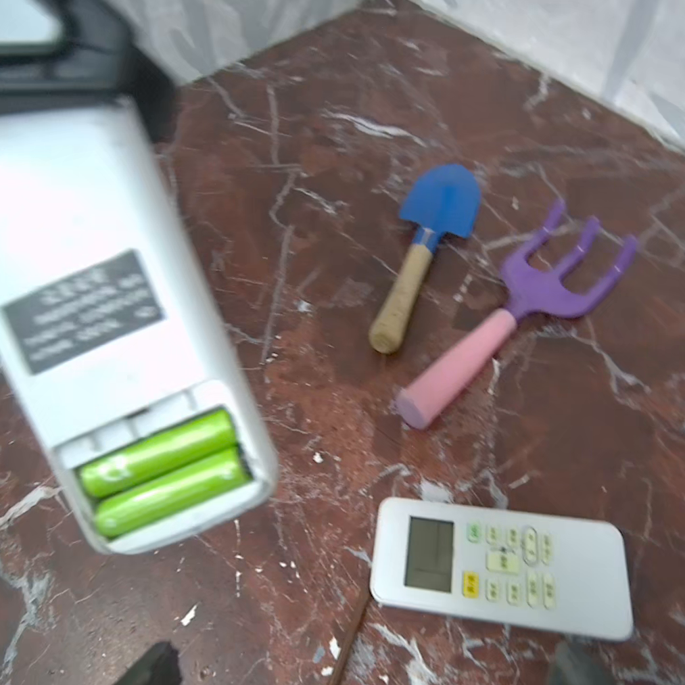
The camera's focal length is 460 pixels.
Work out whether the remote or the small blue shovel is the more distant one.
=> The small blue shovel.
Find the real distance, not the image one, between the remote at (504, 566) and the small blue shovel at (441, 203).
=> 28.4 cm.
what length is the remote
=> 13.1 cm.
